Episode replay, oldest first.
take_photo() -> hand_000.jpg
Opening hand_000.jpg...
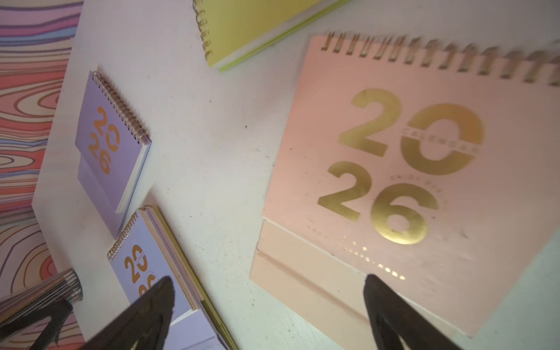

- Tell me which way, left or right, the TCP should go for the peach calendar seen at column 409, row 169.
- Right
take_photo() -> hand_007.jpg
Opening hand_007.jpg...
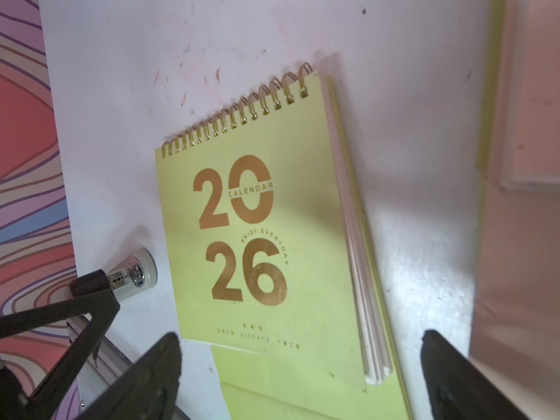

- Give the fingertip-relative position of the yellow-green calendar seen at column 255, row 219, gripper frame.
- 2.9 cm to the left, 0.2 cm up and 7.2 cm forward
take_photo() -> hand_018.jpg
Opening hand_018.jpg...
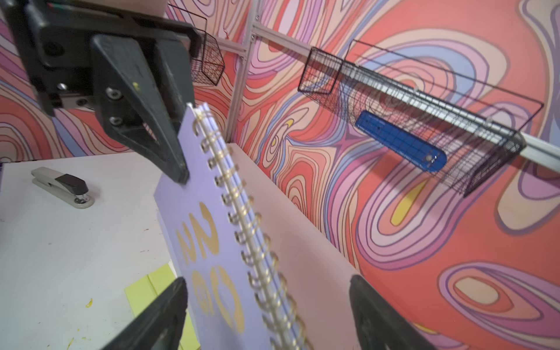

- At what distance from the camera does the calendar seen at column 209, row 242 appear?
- Roughly 12.5 cm
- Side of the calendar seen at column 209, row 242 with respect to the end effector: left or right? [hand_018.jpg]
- Left
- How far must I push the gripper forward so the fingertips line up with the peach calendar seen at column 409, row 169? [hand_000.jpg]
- Roughly 5.8 cm
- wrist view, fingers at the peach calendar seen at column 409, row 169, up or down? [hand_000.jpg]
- Up
